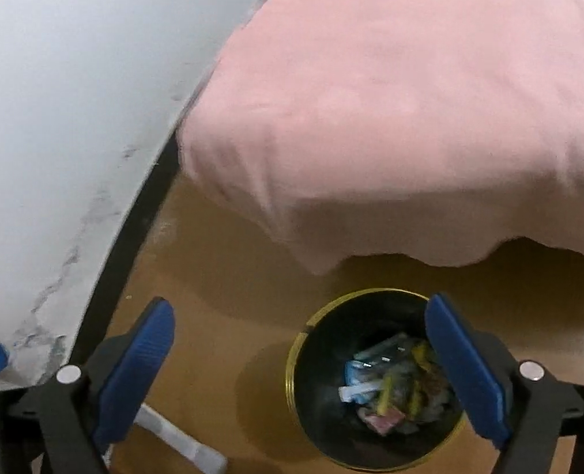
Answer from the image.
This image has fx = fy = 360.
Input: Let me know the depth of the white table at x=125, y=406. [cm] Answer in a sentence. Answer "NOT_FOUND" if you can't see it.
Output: NOT_FOUND
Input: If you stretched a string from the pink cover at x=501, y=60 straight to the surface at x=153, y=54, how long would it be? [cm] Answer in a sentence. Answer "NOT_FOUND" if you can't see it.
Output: In the real scene, the pink cover at x=501, y=60 and the surface at x=153, y=54 are separated by 103.1 cm, point to point.
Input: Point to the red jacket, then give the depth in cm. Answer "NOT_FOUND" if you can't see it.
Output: NOT_FOUND
